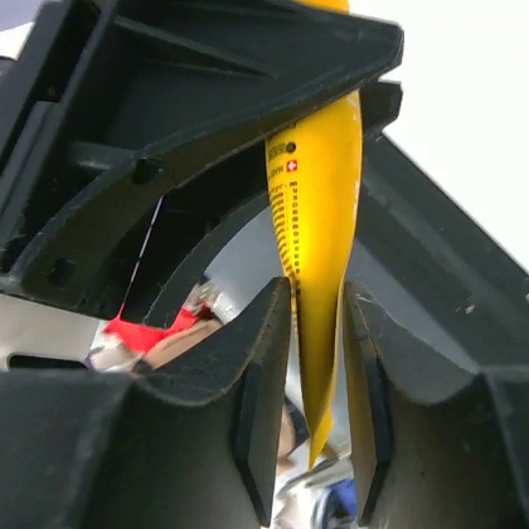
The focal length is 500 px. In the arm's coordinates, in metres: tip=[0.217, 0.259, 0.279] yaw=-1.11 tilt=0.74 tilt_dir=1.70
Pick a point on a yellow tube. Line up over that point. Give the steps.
Yellow tube: pixel (315, 156)
Spot straight below the gripper: (315, 287)
Error right in the image ≈ -0.014 m
Error up in the image ≈ 0.034 m
Image right, in the arm's axes = (cos(yaw), sin(yaw)) = (cos(-1.11), sin(-1.11)) = (0.445, -0.896)
Image up, in the arm's axes = (-sin(yaw), cos(yaw)) = (0.896, 0.445)
Move = error right × image right + error up × image up = -0.014 × (0.445, -0.896) + 0.034 × (0.896, 0.445) = (0.024, 0.028) m
Target = tip + move = (0.217, 0.259) + (0.024, 0.028) = (0.241, 0.287) m
Length of the move = √(0.024² + 0.028²) = 0.037 m
Lined up to begin with (within 0.02 m)? 0.037 ≥ 0.02, so no
